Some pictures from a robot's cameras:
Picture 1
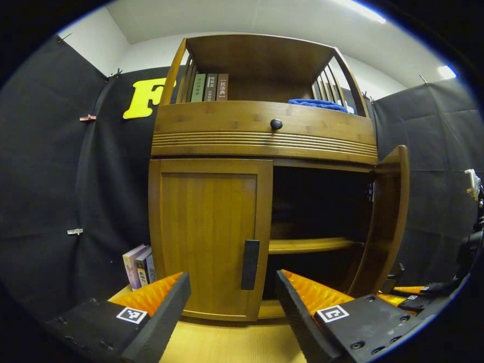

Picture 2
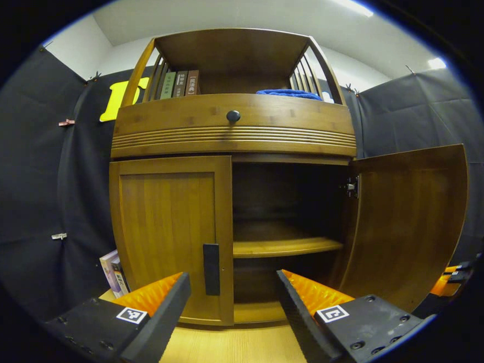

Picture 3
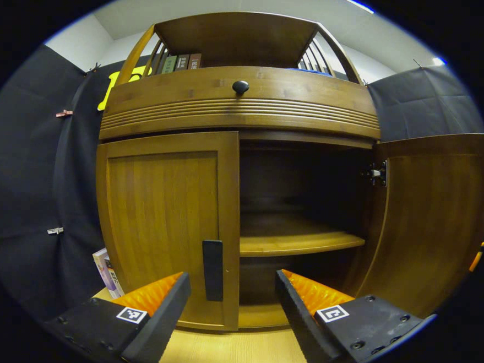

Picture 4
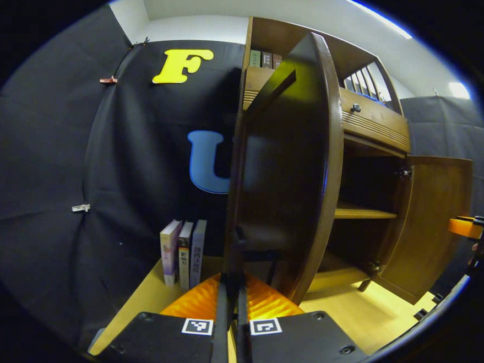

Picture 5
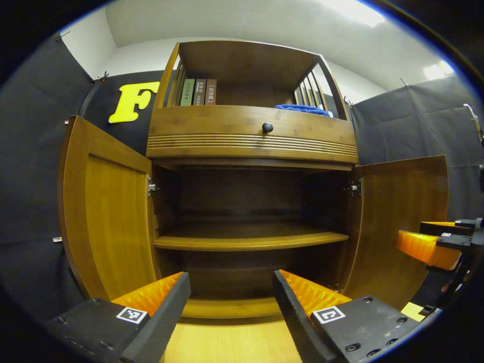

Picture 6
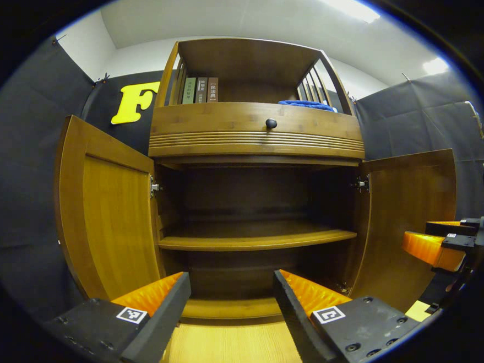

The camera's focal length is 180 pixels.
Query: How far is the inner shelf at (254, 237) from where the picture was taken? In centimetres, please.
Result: 44.1 centimetres.
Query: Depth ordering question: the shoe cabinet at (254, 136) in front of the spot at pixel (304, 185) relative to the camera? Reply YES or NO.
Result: YES.
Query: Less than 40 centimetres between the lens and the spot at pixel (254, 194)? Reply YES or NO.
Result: NO.
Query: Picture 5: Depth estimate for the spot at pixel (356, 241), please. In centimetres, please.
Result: 38.1 centimetres.
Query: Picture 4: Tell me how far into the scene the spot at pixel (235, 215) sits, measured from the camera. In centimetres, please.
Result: 35.3 centimetres.
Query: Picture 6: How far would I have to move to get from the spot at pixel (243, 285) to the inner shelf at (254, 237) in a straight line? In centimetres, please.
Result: 33.2 centimetres.
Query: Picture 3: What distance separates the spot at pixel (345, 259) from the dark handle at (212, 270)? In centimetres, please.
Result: 32.6 centimetres.
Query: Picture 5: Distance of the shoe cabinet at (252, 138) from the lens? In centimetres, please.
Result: 40.2 centimetres.
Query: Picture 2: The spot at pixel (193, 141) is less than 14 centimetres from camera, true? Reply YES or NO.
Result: NO.
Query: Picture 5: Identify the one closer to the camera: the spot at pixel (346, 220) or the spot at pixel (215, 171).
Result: The spot at pixel (346, 220).
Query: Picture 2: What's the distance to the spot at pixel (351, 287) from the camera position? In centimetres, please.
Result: 26.7 centimetres.
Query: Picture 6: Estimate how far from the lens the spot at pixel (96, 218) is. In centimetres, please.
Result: 13.6 centimetres.
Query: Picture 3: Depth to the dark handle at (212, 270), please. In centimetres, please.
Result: 24.4 centimetres.
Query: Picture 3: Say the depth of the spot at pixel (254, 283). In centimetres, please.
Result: 54.4 centimetres.
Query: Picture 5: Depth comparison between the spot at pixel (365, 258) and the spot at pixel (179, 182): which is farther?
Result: The spot at pixel (179, 182).
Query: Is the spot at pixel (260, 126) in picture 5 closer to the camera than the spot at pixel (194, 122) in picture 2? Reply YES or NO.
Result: NO.
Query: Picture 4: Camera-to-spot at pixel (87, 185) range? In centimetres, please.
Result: 58.4 centimetres.
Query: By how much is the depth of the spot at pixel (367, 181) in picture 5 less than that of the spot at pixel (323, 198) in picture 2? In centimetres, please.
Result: 11.2 centimetres.
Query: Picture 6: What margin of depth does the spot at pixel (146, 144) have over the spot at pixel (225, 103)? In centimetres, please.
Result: 36.9 centimetres.
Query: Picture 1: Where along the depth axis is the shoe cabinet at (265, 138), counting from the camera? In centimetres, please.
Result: 36.9 centimetres.
